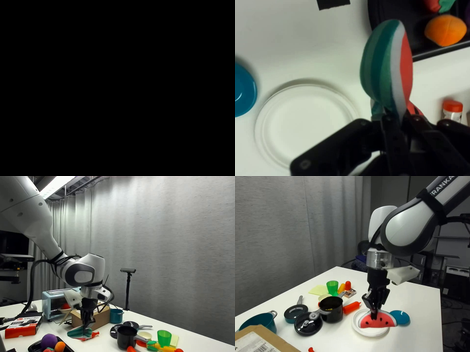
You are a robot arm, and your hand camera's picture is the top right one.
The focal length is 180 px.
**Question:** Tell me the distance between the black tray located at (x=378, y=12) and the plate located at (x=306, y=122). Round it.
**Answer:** 22 centimeters

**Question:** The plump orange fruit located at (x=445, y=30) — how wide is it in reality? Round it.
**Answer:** 6 centimeters

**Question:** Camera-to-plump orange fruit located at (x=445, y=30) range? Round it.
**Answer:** 27 centimeters

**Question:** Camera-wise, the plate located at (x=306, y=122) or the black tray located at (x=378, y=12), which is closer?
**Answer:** The black tray

